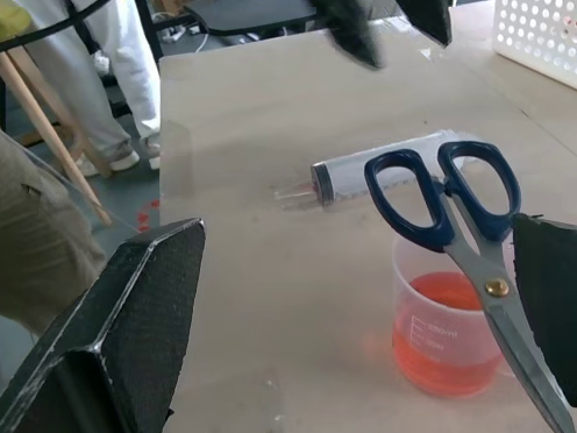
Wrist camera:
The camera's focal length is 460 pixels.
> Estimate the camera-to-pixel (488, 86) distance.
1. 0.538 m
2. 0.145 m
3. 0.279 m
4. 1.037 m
1.
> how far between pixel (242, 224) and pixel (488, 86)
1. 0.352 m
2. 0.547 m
1.
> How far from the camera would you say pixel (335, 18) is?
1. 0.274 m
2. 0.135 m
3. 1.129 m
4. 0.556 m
1.
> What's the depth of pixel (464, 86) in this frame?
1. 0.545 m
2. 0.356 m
1.
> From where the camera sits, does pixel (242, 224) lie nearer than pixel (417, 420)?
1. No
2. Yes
1.
